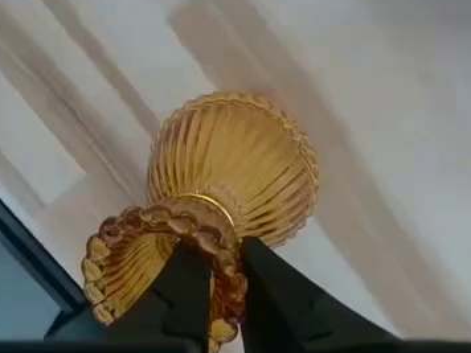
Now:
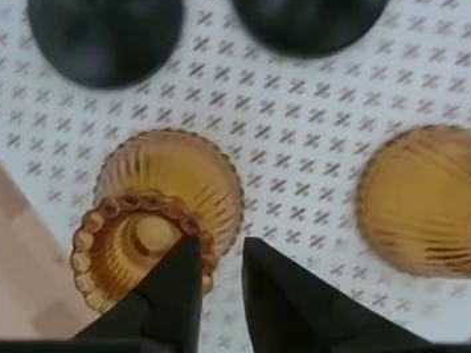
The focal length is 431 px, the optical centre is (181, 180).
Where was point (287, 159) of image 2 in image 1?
out of view
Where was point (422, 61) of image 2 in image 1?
out of view
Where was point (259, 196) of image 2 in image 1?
out of view
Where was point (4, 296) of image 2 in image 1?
out of view
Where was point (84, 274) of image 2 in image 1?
moved
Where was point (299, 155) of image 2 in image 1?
out of view
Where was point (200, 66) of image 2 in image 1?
out of view
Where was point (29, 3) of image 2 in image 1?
out of view
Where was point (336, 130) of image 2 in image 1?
out of view
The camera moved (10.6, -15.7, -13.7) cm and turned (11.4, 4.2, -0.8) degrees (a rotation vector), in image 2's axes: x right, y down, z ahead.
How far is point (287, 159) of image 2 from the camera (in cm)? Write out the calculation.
Same point in image 1: out of view, so can't triangulate
Estimated depth ~ 19.5 cm
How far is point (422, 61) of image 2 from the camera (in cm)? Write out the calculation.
Same point in image 1: out of view, so can't triangulate
Estimated depth ~ 18.6 cm
